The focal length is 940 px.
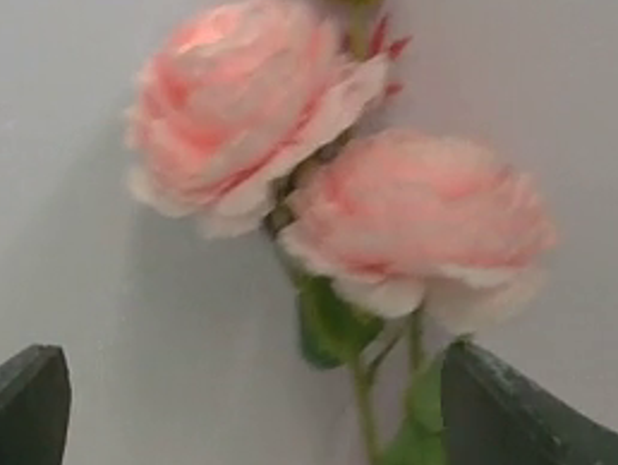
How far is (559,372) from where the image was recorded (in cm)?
33.1

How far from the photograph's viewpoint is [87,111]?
1.000ft

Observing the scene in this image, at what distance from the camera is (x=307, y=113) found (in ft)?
0.818

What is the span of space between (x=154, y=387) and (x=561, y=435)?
26.9 cm

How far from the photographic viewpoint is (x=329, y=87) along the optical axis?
252mm

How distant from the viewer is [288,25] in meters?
0.249

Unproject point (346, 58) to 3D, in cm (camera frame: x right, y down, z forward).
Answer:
(1.0, -4.8, 26.1)

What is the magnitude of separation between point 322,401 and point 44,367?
0.227 meters

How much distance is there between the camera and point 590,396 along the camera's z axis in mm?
335

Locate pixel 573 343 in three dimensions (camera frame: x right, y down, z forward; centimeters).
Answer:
(9.0, 3.8, 32.5)

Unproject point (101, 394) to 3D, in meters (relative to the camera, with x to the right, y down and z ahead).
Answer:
(-0.081, 0.063, 0.359)

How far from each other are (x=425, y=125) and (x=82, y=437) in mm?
187

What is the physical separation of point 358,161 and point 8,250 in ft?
0.487

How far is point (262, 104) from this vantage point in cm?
24.3

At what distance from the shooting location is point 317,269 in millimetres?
253

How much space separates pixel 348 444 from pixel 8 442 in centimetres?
25.7

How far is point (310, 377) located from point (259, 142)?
4.96 inches

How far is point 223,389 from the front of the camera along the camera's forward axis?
0.351m
